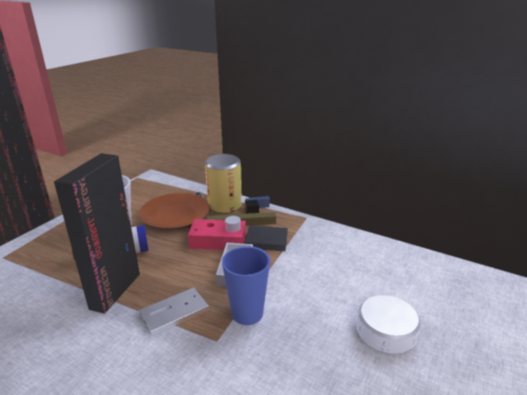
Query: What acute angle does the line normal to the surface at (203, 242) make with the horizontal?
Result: 0°
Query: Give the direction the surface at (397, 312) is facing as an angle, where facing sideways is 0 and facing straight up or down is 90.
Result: 90°
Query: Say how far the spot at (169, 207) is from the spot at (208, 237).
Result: 0.183 metres
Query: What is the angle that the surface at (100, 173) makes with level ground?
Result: 89°
